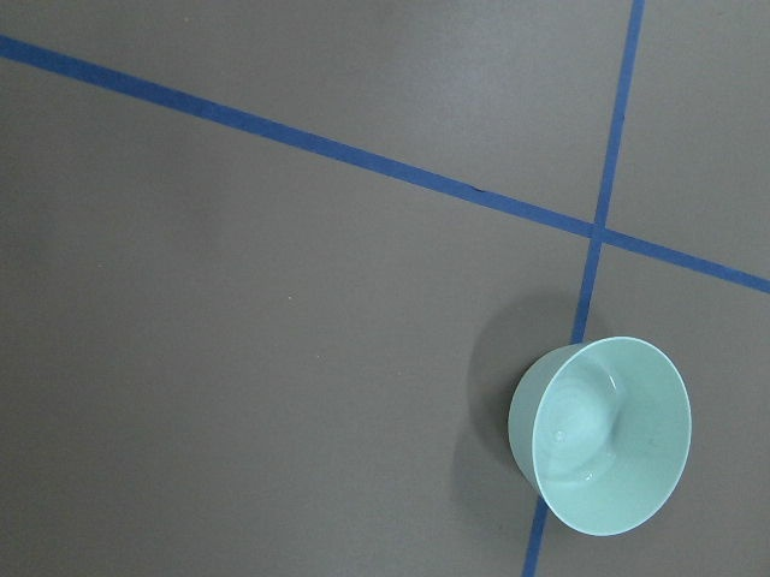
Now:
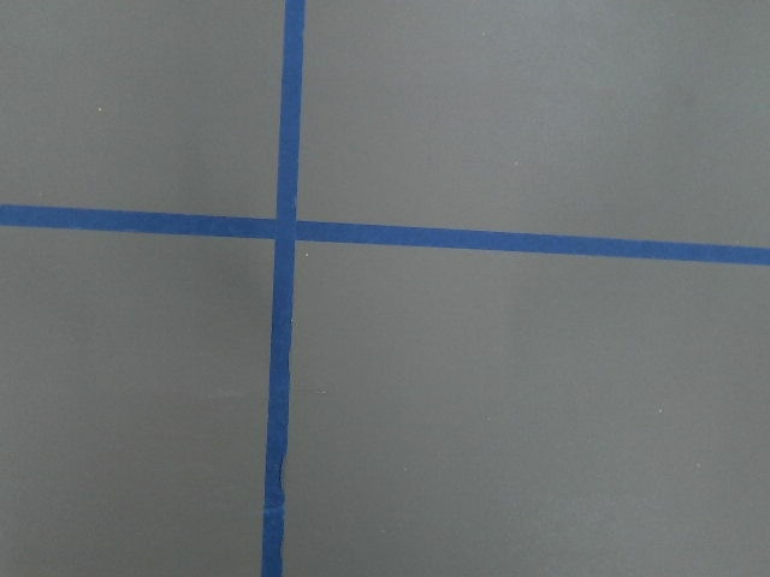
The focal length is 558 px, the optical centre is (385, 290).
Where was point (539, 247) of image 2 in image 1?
[199, 113]
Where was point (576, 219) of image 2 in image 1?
[244, 96]
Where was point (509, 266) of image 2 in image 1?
[162, 123]
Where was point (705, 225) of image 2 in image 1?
[375, 137]
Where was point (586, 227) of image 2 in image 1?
[253, 107]
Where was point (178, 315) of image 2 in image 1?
out of view
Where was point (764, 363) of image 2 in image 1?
[405, 277]
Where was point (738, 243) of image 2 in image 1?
[403, 162]
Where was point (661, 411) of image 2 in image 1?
[293, 299]
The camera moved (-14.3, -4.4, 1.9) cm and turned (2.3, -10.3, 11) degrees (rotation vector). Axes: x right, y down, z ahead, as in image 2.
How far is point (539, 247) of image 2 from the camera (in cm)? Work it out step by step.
Same point in image 1: (199, 113)
Lens distortion: small
With the camera's turn undone = (199, 113) rotated by (-2.3, 10.3, -11) degrees = (280, 172)
Shift in x = 280 - 539 = -259 px
Pixels from centre = 280 - 385 = -105 px
Depth = (focal length × move right - pixels from centre × move ahead) / shift = (558 × (-14.3) - (-105) × 1.9) / (-259) = (-7979.4 - (-199.5)) / (-259) = -7779.9 / (-259) = 30.0 cm
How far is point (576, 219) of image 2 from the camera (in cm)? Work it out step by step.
Same point in image 1: (244, 96)
Lens distortion: small
With the camera's turn undone = (244, 96) rotated by (-2.3, 10.3, -11) degrees = (317, 146)
Shift in x = 317 - 576 = -259 px
Pixels from centre = 317 - 385 = -68 px
Depth = (focal length × move right - pixels from centre × move ahead) / shift = (558 × (-14.3) - (-68) × 1.9) / (-259) = (-7979.4 - (-129.2)) / (-259) = -7850.2 / (-259) = 30.3 cm
